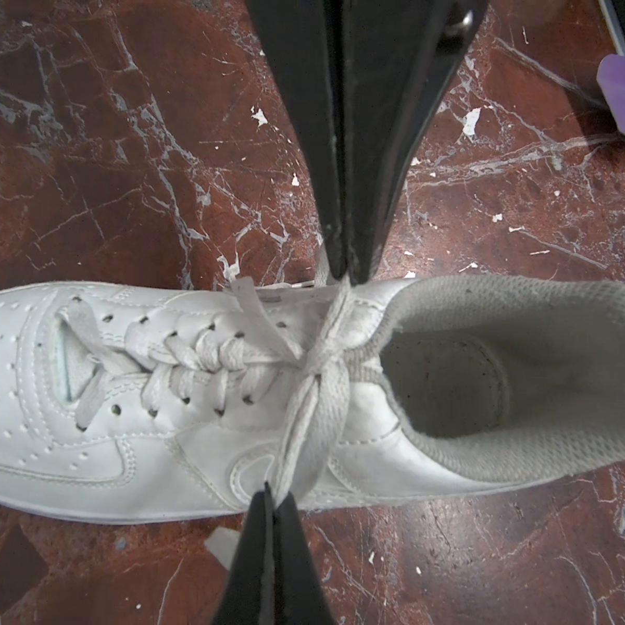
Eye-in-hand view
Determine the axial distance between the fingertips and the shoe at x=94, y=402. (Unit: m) 0.035 m
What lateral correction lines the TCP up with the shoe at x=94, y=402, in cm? left 6.1 cm
